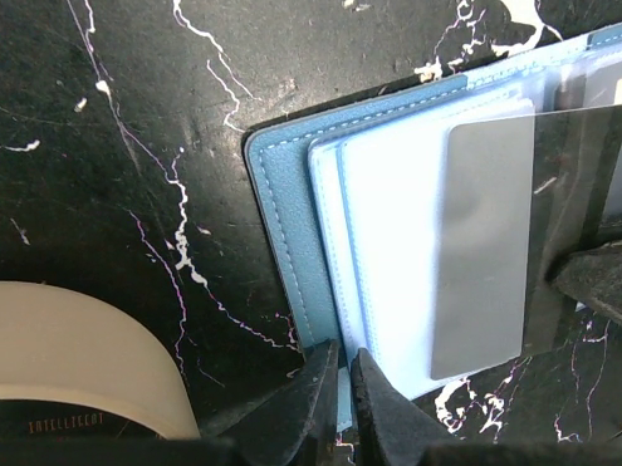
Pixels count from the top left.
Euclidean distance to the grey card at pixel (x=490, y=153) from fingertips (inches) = 3
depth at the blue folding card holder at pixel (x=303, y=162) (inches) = 5
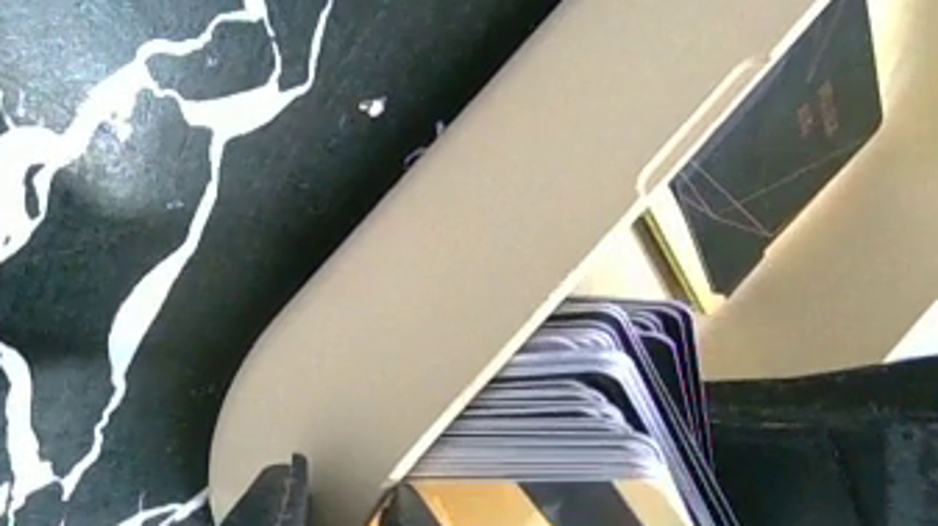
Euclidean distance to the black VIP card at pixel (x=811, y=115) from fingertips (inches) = 5
